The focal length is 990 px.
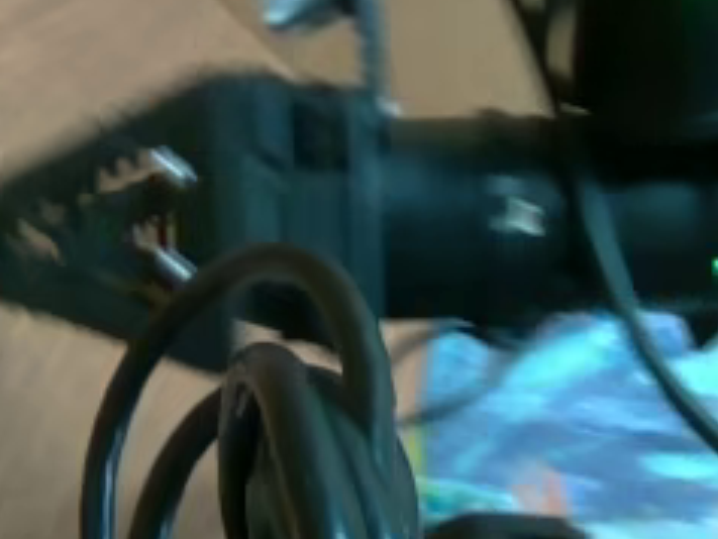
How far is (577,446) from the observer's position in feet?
3.534

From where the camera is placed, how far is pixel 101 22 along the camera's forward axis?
28.05 inches

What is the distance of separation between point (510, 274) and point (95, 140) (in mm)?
107

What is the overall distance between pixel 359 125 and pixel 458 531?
0.232 meters

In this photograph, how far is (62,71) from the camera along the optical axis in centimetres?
64.8

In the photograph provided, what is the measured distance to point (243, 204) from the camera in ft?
0.683

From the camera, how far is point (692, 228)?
253 millimetres

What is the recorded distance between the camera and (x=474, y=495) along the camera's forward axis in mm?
1141

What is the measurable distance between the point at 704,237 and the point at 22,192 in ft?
0.546

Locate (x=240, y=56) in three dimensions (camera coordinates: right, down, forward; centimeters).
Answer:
(-9.6, -17.3, 83.1)

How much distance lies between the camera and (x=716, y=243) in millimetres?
255

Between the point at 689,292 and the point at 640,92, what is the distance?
0.193ft

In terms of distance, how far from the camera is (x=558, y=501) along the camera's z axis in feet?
3.685

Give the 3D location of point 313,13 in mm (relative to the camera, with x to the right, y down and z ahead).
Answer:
(-11, -66, 263)

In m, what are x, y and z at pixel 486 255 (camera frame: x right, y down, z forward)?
(0.033, -0.003, 0.251)

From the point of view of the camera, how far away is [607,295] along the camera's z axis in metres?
0.256
